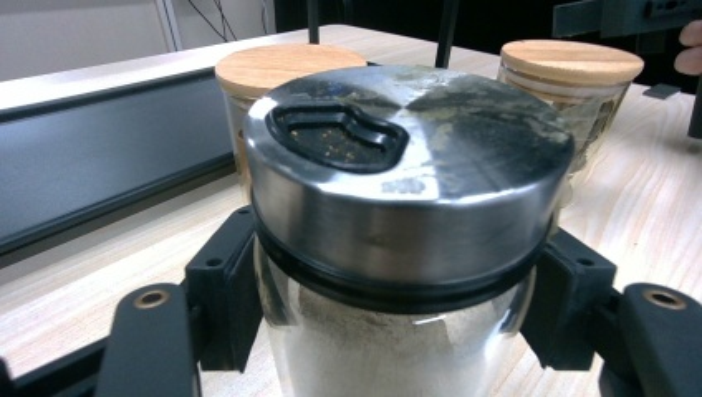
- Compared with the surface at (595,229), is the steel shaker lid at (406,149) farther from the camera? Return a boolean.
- false
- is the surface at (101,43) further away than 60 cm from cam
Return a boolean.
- true
